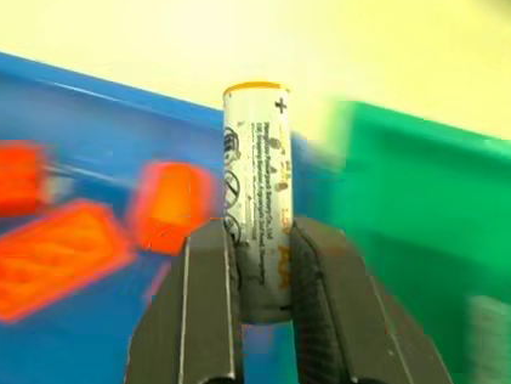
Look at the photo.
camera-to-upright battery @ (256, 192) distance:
4 inches
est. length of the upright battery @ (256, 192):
2 inches
